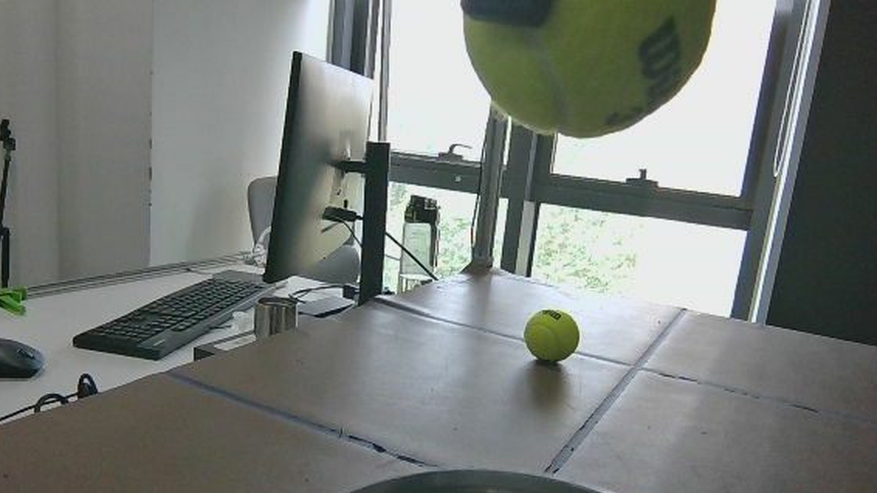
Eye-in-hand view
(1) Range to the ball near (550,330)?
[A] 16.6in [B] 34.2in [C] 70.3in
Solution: B
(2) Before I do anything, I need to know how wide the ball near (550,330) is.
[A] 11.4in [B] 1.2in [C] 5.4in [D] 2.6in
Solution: D
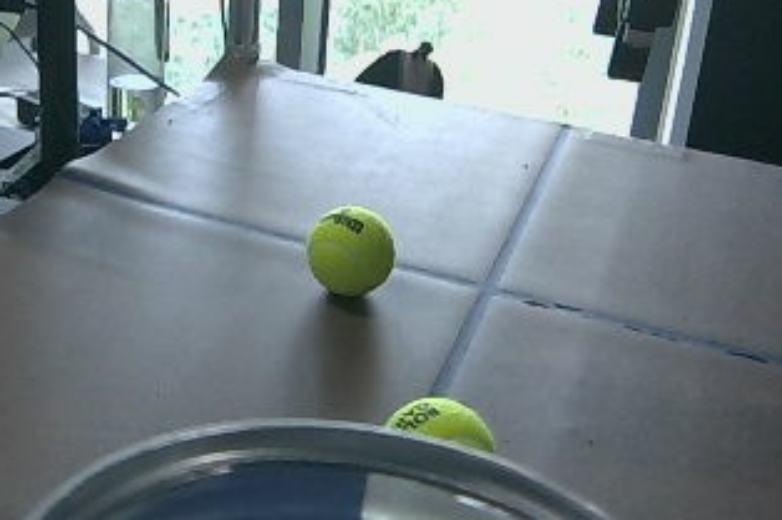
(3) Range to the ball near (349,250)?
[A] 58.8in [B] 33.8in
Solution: B
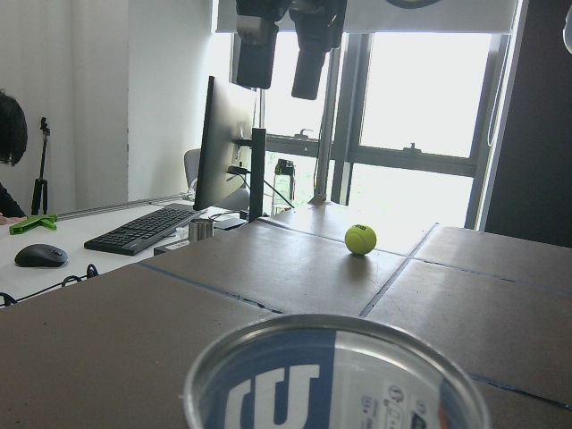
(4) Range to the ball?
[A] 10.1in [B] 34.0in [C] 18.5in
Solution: B
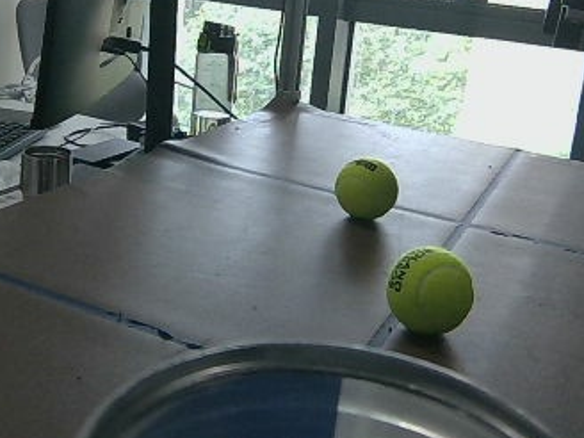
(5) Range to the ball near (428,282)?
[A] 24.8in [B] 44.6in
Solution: A
